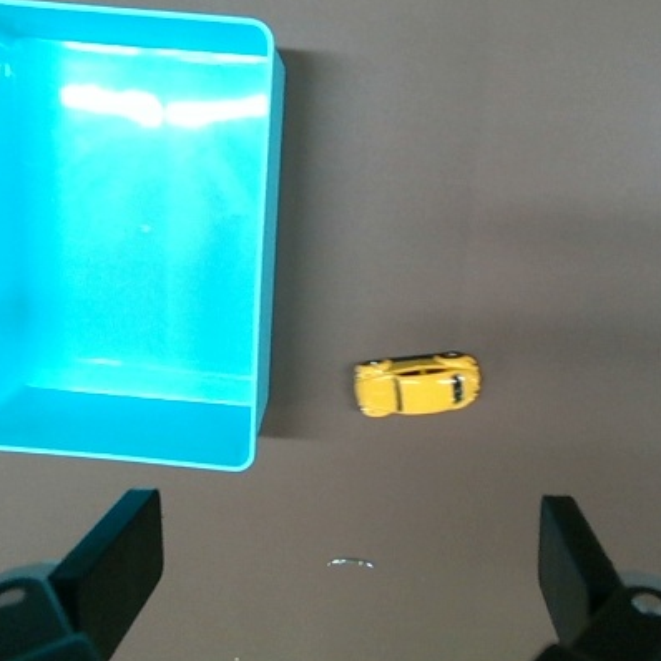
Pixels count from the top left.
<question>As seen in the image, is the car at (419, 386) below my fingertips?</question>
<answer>No.</answer>
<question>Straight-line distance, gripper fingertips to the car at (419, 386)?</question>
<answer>375 millimeters from the fingertips.</answer>
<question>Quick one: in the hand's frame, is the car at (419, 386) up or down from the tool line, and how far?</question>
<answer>It's 52 millimeters down.</answer>
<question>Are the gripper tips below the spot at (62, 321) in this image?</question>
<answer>Yes.</answer>
